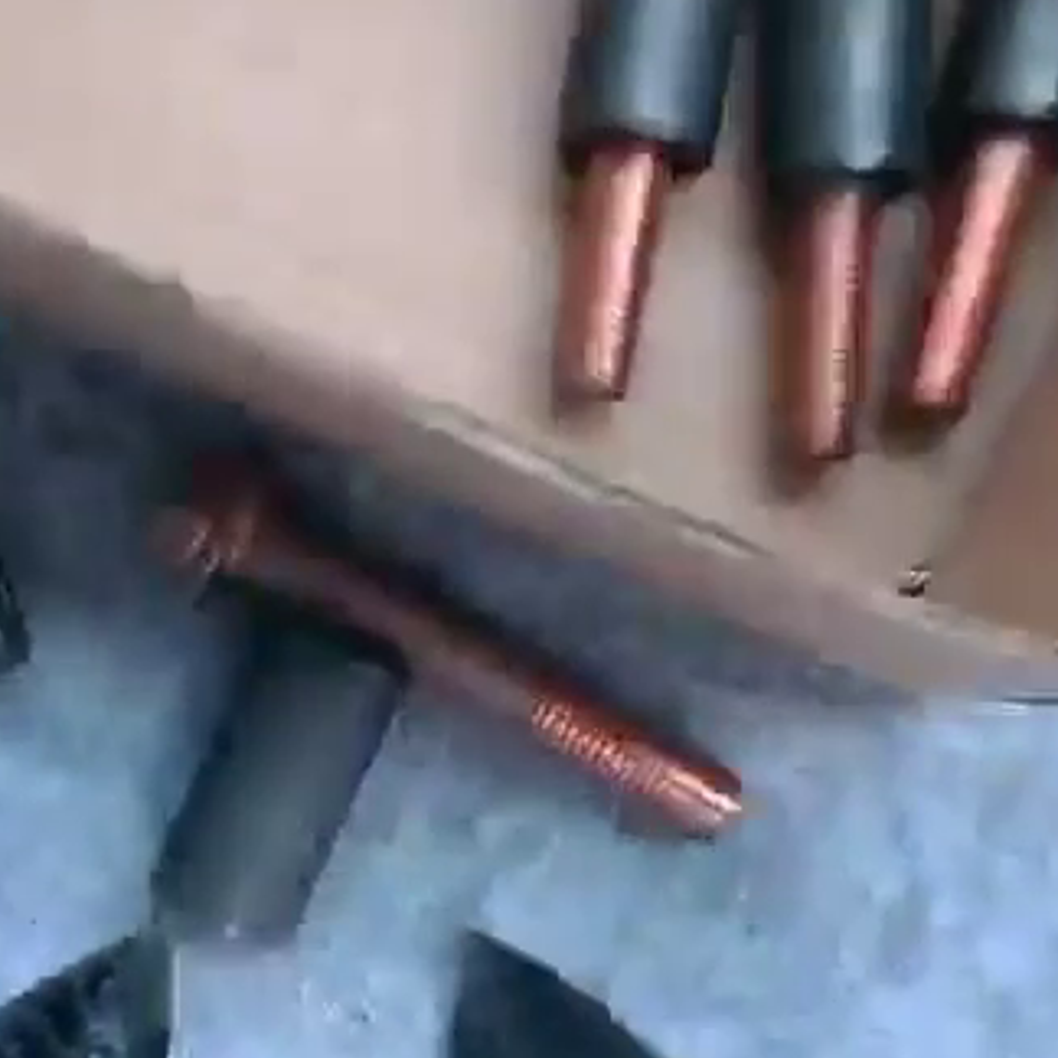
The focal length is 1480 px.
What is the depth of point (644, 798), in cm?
17.3
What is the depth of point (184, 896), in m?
0.173
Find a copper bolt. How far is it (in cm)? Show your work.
Location: (230, 533)
Endpoints: (188, 507), (740, 797)
Size in pixels = √((740 - 188)² + (797 - 507)²) = 624 px
Physical size ≈ 7.3 cm
Distance from the camera = focal length · physical size / size in pixels = 1480 · 7.3 / 624 = 17.3 cm
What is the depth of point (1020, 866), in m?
0.175
